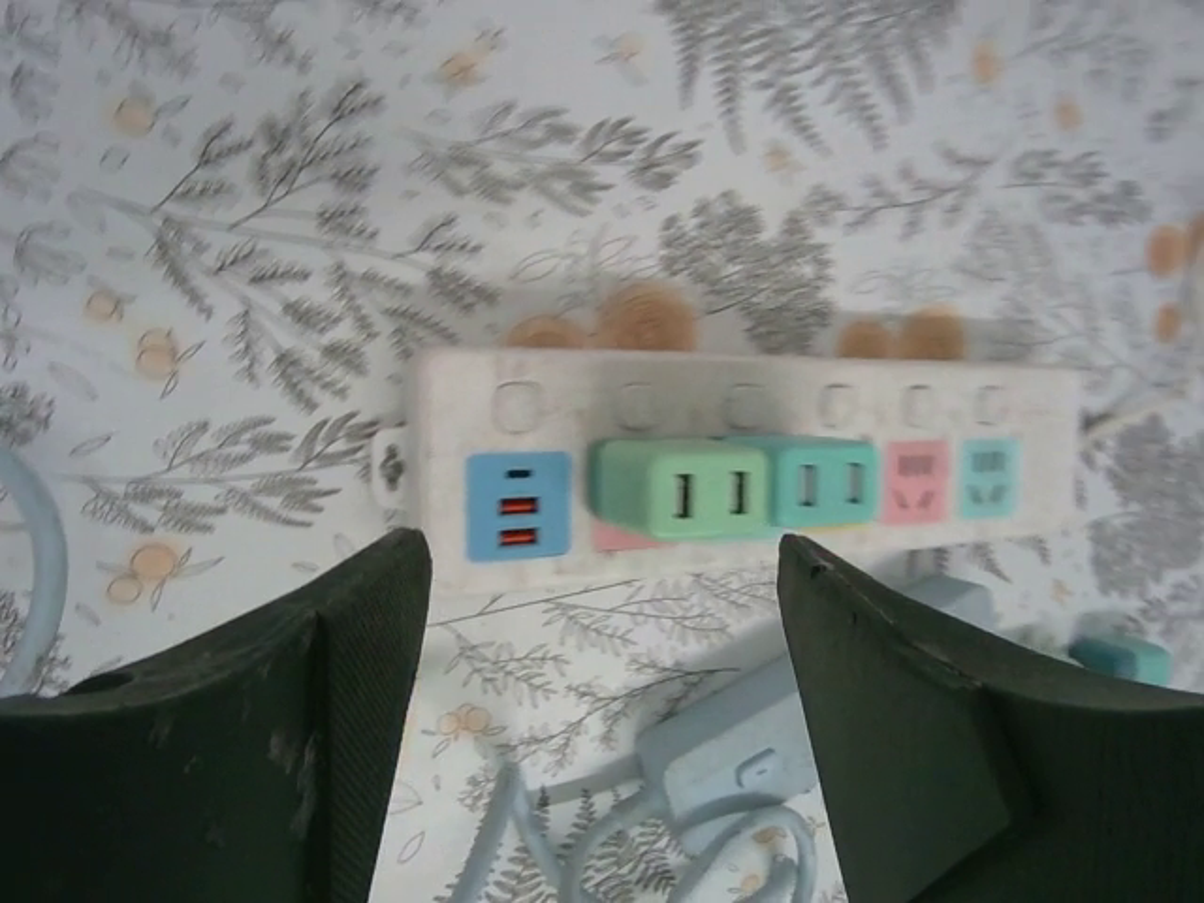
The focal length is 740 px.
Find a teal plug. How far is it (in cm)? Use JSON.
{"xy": [670, 490], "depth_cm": 20.3}
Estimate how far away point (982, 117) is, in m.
0.336
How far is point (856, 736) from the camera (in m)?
0.103
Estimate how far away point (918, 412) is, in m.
0.295
